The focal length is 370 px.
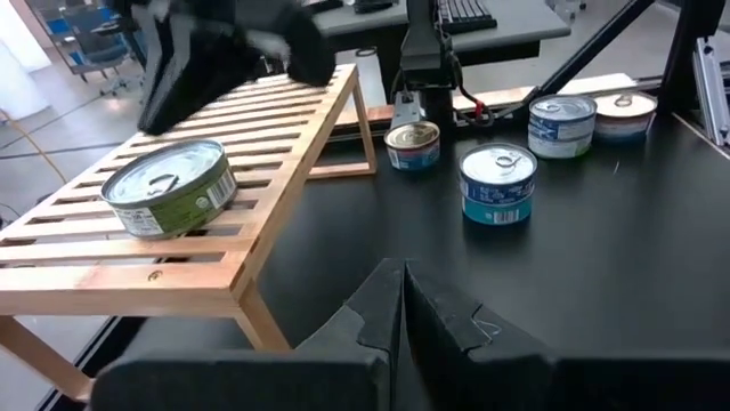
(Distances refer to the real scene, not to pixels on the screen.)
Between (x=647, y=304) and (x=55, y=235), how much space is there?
49.7cm

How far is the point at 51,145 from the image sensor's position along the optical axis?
3.736 meters

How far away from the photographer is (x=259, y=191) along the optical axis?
0.278m

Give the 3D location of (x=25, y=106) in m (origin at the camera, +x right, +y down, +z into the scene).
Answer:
(-4.040, -1.206, 4.317)

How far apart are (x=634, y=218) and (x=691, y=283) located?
0.094 metres

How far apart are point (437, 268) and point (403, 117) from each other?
374 mm

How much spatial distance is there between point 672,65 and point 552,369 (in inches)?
27.27

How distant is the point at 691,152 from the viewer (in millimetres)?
477

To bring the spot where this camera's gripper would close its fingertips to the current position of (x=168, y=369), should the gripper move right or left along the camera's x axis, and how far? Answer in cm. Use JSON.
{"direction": "left", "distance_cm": 2.9}

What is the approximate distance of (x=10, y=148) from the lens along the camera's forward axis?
150.80 inches

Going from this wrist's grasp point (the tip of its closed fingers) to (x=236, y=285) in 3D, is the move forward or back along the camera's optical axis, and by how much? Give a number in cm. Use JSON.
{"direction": "forward", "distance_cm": 10.0}

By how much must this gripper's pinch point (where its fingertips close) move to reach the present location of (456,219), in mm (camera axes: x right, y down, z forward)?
(101, -6, 353)

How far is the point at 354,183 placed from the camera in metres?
0.577

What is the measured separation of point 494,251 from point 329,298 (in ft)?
0.619

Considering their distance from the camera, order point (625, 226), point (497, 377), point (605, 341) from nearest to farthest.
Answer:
point (497, 377) < point (605, 341) < point (625, 226)

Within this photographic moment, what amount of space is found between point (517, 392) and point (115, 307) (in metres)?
0.262

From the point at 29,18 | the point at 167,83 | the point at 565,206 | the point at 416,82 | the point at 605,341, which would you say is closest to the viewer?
the point at 167,83

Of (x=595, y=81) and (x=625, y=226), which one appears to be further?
(x=595, y=81)

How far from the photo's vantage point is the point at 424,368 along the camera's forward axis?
0.263ft

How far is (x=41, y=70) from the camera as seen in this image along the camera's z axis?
4.688 meters

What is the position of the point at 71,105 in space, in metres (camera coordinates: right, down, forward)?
(-3.684, -1.283, 4.535)

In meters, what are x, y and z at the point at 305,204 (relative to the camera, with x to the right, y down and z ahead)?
(-0.095, -0.006, 0.557)

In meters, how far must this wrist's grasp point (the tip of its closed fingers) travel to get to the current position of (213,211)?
0.187

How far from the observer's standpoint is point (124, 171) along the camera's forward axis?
0.885 ft

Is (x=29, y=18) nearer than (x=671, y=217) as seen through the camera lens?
No

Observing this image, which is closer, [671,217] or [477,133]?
[671,217]

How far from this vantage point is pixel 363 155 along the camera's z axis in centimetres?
63.8
